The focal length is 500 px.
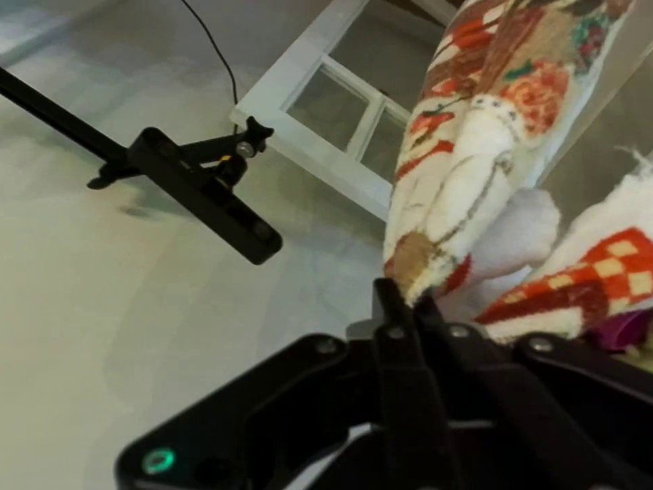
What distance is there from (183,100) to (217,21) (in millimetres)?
323

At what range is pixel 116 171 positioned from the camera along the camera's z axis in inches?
25.35

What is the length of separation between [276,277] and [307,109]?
272 millimetres

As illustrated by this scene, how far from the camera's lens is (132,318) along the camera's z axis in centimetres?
59.6

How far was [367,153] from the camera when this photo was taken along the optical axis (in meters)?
0.819

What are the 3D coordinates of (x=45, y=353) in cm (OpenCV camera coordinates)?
(-30.9, 11.9, 54.0)

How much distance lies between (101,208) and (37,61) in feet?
1.179

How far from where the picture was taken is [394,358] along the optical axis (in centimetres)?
11.6

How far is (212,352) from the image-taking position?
601 millimetres

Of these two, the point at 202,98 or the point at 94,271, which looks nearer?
the point at 94,271

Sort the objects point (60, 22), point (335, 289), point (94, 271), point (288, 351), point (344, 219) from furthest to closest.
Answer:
1. point (60, 22)
2. point (344, 219)
3. point (335, 289)
4. point (94, 271)
5. point (288, 351)

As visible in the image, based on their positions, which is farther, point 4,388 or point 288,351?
point 4,388

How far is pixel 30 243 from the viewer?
618 mm

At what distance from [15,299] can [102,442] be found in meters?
0.202

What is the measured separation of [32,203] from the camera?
65.8cm

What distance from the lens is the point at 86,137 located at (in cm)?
65.8

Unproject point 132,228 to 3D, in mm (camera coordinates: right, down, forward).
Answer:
(-268, -23, 680)

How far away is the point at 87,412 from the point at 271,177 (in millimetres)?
457

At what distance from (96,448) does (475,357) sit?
49.8 centimetres

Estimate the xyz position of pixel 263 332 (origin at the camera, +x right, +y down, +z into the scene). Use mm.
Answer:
(-81, 113, 639)

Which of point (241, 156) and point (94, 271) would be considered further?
point (94, 271)

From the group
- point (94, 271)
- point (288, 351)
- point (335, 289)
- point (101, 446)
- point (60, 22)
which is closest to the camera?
point (288, 351)

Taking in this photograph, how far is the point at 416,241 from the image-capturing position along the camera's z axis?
0.510 feet
